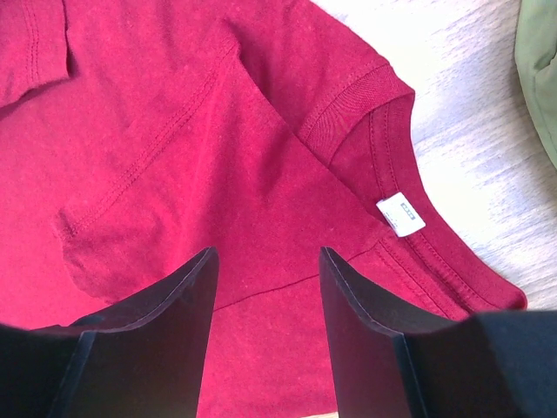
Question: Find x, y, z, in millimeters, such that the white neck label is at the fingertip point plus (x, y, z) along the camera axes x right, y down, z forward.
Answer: (75, -21, 56)

